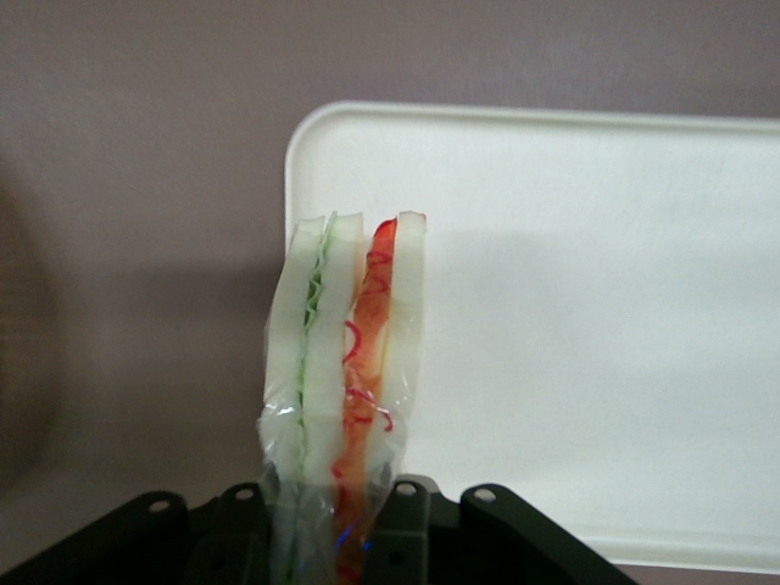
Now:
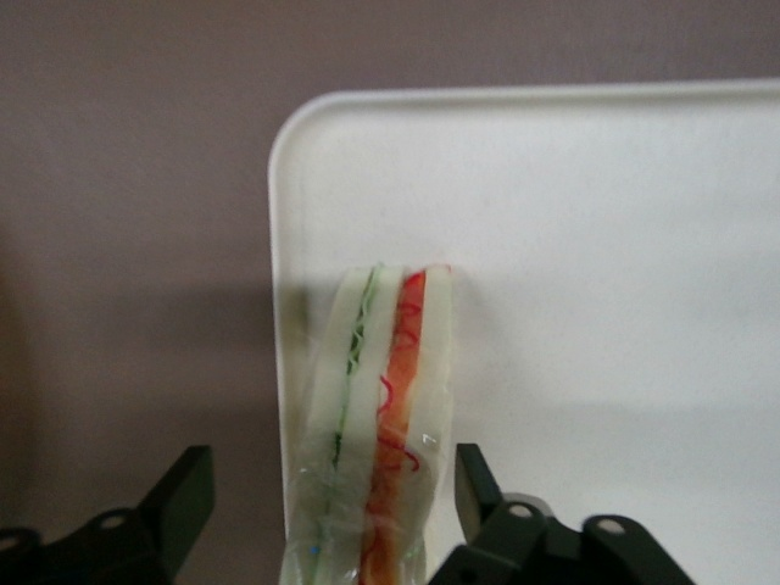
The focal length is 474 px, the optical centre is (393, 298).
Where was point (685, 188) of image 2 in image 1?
[605, 191]
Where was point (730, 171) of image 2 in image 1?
[637, 180]
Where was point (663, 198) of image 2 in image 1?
[589, 198]
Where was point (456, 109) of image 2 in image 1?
[438, 121]
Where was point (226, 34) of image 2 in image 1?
[251, 46]
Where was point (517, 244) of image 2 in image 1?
[481, 229]
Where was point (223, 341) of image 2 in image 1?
[240, 301]
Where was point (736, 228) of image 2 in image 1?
[639, 223]
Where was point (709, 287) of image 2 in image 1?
[619, 265]
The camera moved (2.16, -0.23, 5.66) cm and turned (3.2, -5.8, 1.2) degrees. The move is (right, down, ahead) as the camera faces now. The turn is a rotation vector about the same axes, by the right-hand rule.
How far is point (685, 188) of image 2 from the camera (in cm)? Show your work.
In image 1: (605, 191)
Lens distortion: small
Corrected for the turn = (605, 191) rotated by (-3.2, 5.8, -1.2) degrees = (660, 209)
Parallax in x = 660 - 685 = -25 px
Pixels from centre = 660 - 393 = 267 px
Depth = (focal length * move right - pixels from centre * move ahead) / parallax = (474 * 2.16 - 267 * 5.66) / (-25) = (1023.84 - 1511.22) / (-25) = -487.38 / (-25) = 19.5 cm
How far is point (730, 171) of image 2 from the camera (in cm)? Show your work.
In image 1: (637, 180)
Lens distortion: small
Corrected for the turn = (637, 180) rotated by (-3.2, 5.8, -1.2) degrees = (695, 196)
Parallax in x = 695 - 730 = -35 px
Pixels from centre = 695 - 393 = 302 px
Depth = (focal length * move right - pixels from centre * move ahead) / parallax = (474 * 2.16 - 302 * 5.66) / (-35) = (1023.84 - 1709.32) / (-35) = -685.48 / (-35) = 19.6 cm
